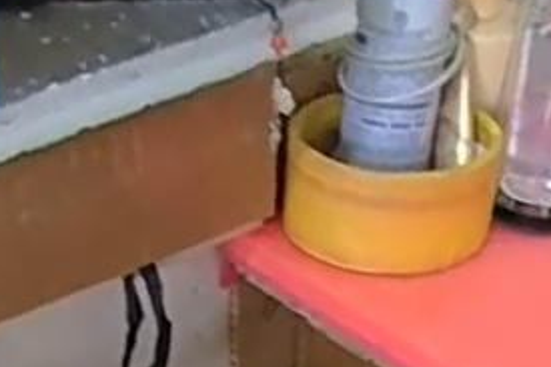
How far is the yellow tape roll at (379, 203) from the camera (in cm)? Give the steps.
Edges: (284, 180), (499, 180)
Real size ≈ 12.6 cm
Apparent size = 499 - 284 = 215 px
Focal length ≈ 1130 px
Depth = focal length × real size / apparent size = 1130 × 12.6 / 215 = 66.2 cm
